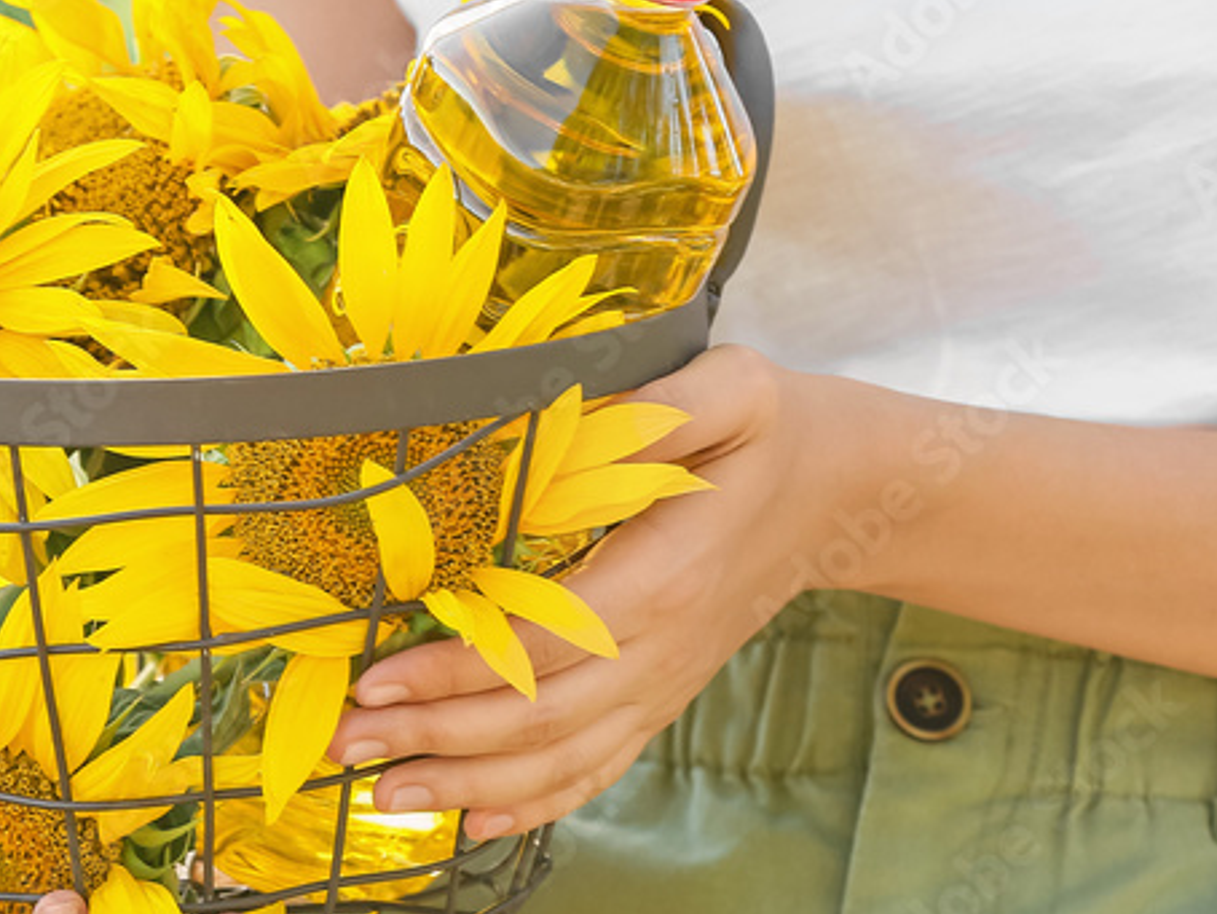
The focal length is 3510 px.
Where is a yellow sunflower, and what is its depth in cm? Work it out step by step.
Location: (403, 494)
Opposite edges: (113, 644), (612, 312)
Apparent size = √((612 - 113)² + (644 - 312)²) = 599 px
Real size ≈ 16.0 cm
Depth = focal length · real size / apparent size = 3510 · 16.0 / 599 = 93.8 cm
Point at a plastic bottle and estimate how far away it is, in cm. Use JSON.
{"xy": [601, 97], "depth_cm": 97.0}
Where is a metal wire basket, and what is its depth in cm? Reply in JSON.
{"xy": [116, 414], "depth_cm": 89.4}
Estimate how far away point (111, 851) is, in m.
0.991
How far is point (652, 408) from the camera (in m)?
0.937
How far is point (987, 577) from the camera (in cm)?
108.7
